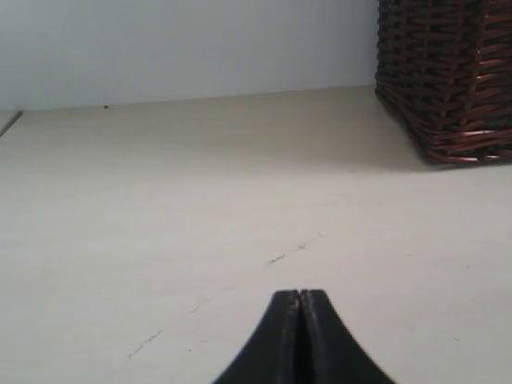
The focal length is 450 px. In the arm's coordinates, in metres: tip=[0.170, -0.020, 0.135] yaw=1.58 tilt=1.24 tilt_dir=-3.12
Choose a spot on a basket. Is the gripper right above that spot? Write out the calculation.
Basket: at (492, 74)
Going straight down, the gripper lands: below the image
Error right in the image ≈ 0.173 m
Error up in the image ≈ 0.322 m
Image right, in the arm's axes = (cos(yaw), sin(yaw)) = (cos(1.58), sin(1.58)) = (-0.009, 1.000)
Image up, in the arm's axes = (-sin(yaw), cos(yaw)) = (-1.000, -0.009)
Move = error right × image right + error up × image up = 0.173 × (-0.009, 1.000) + 0.322 × (-1.000, -0.009) = (-0.324, 0.170) m
Target = tip + move = (0.170, -0.020) + (-0.324, 0.170) = (-0.154, 0.150) m
Distance to move = √((-0.324)² + 0.170²) = 0.366 m
Lined up (within 0.02 m)? 0.366 ≥ 0.02, so no
